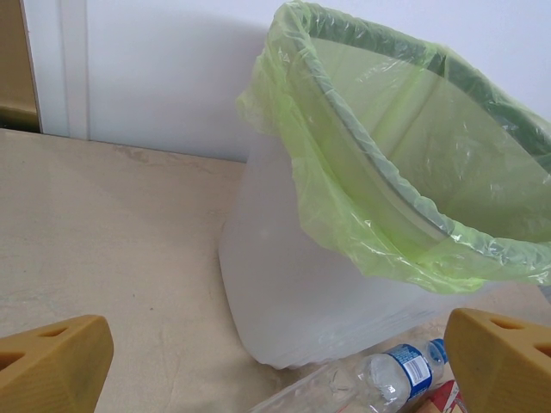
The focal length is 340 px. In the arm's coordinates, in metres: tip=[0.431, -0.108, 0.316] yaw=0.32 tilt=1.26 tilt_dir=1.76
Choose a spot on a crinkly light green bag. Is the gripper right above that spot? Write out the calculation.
Crinkly light green bag: pixel (422, 167)
Going straight down, the gripper lands: below the picture
Error right in the picture ≈ 0.221 m
Error up in the picture ≈ 0.269 m
Picture right, in the arm's axes = (cos(yaw), sin(yaw)) = (cos(0.32), sin(0.32)) = (0.949, 0.315)
Picture up, in the arm's axes = (-sin(yaw), cos(yaw)) = (-0.315, 0.949)
Move = error right * picture right + error up * picture up = 0.221 * (0.949, 0.315) + 0.269 * (-0.315, 0.949) = (0.125, 0.325) m
New position = tip + move = (0.431, -0.108) + (0.125, 0.325) = (0.556, 0.217) m
Distance to move = sqrt(0.125^2 + 0.325^2) = 0.348 m
Lined up (within 0.02 m)? 0.348 >= 0.02, so no
